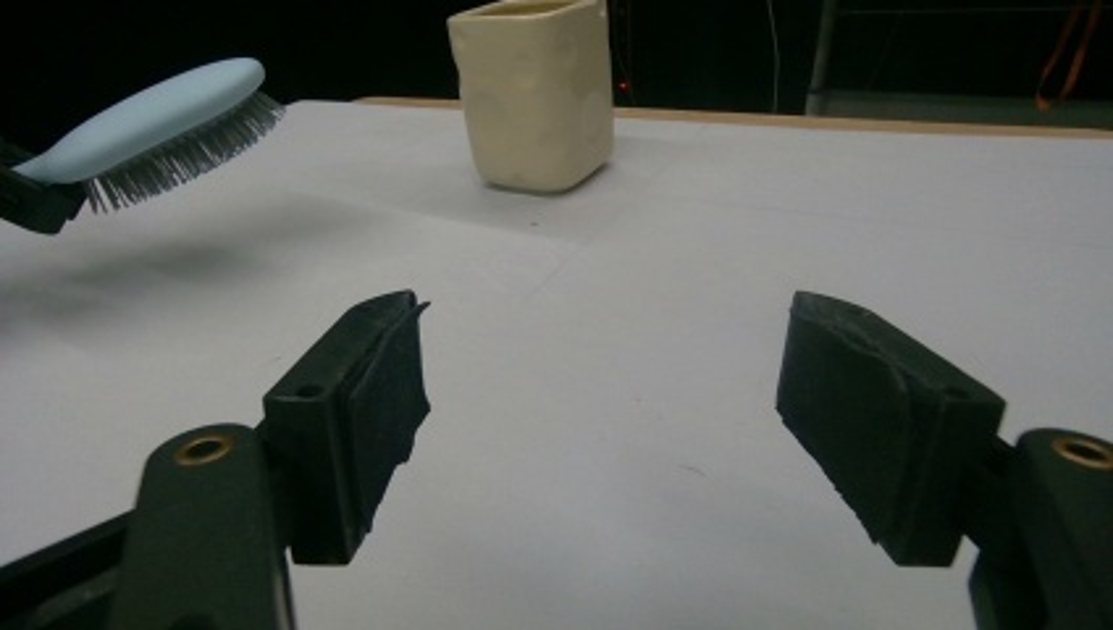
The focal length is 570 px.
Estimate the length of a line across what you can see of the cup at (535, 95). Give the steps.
Actual size ≈ 9.4 cm
Opposite edges: (463, 101), (609, 89)
Size in pixels = √((609 − 463)² + (101 − 89)²) = 146 px
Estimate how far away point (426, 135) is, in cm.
53.0
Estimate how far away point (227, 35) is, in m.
1.185
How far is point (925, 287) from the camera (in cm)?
24.7
